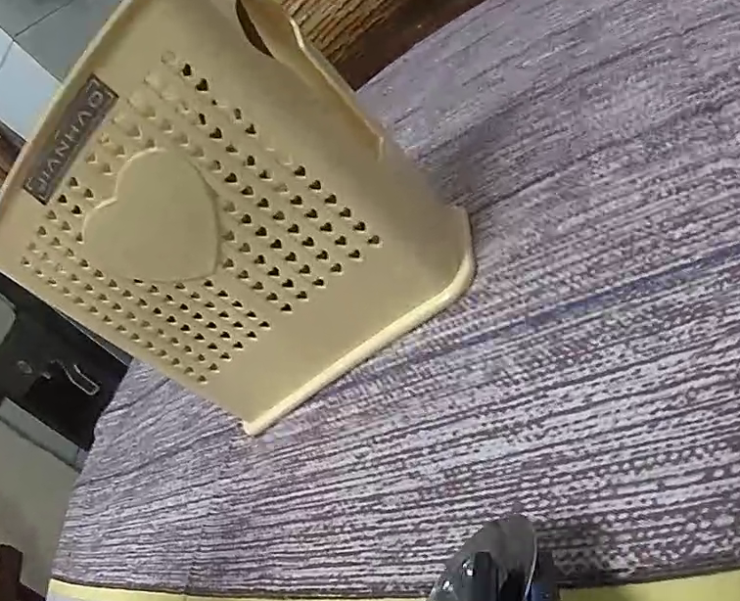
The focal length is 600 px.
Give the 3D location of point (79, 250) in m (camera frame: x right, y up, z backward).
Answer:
(-0.110, 0.023, -0.209)

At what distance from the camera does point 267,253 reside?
213 millimetres

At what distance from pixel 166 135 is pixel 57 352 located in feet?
3.050

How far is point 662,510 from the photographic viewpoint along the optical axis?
11.0cm

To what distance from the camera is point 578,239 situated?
19.2 cm

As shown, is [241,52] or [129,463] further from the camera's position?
[129,463]

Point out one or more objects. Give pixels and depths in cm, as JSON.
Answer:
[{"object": "holder", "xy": [215, 236], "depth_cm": 20.6}]

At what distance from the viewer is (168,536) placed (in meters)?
0.285

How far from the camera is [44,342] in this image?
3.086 feet

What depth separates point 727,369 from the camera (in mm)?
119

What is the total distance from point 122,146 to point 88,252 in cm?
4.6

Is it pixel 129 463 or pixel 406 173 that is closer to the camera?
pixel 406 173

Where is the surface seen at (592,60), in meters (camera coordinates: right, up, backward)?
(0.106, 0.129, -0.279)

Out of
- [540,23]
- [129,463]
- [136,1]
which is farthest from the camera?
[129,463]

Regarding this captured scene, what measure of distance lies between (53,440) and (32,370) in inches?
8.46

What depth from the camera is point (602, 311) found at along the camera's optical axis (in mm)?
162

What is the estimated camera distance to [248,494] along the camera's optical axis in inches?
9.67

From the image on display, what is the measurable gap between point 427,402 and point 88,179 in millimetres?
141
